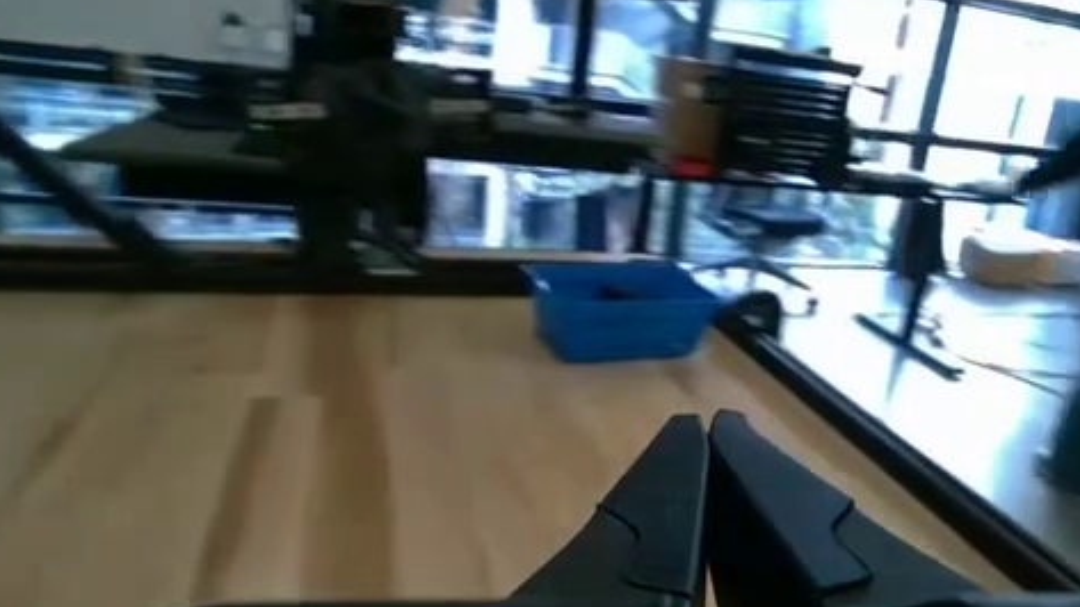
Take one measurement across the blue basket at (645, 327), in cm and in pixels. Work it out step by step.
Real size ≈ 15.5 cm
Edge pixels: (535, 312), (713, 312)
Size in pixels = 713 - 535 = 178 px
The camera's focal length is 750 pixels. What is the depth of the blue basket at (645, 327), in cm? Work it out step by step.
Distance = focal length · real size / size in pixels = 750 · 15.5 / 178 = 65.3 cm
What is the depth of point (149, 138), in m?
0.992
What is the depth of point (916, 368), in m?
3.178
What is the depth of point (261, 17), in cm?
284.9
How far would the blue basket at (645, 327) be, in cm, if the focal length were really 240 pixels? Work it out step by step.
Distance = focal length · real size / size in pixels = 240 · 15.5 / 178 = 20.9 cm
